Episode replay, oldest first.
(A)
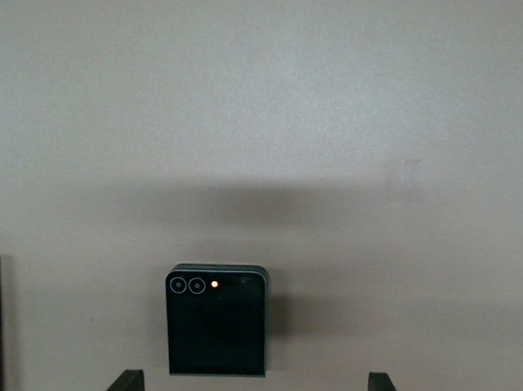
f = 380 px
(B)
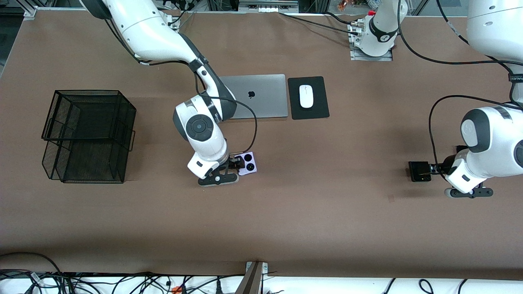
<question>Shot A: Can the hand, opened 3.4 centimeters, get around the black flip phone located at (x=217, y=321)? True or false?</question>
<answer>false</answer>
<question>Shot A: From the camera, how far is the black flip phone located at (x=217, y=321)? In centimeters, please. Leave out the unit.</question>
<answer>27.0</answer>
